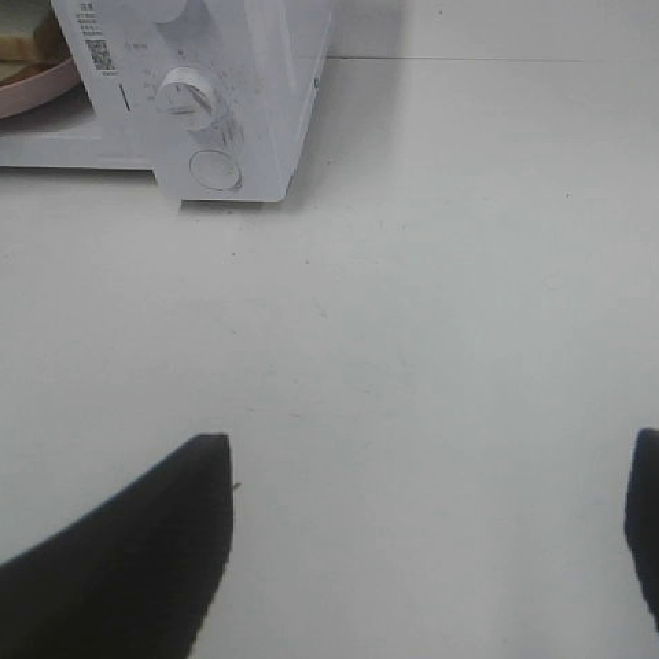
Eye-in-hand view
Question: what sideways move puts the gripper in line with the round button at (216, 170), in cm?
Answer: 14.8 cm left

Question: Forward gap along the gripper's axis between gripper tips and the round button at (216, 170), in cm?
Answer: ~40.6 cm

